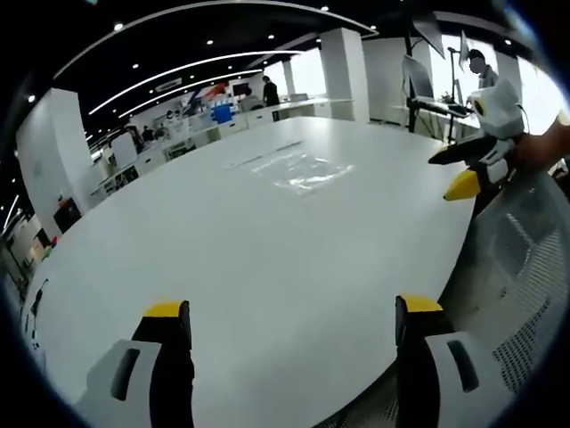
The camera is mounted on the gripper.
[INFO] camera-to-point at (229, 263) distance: 248 millimetres
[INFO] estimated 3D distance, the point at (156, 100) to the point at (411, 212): 6370 millimetres
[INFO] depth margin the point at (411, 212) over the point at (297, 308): 88 millimetres
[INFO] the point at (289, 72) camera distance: 4822 millimetres
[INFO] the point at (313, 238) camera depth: 265 millimetres
